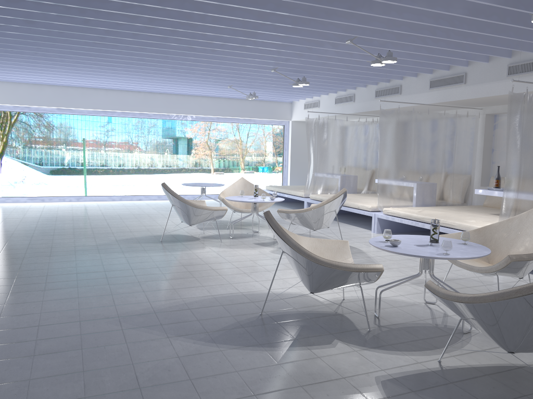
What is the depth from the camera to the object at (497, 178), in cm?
613.9
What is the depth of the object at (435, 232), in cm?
330.0
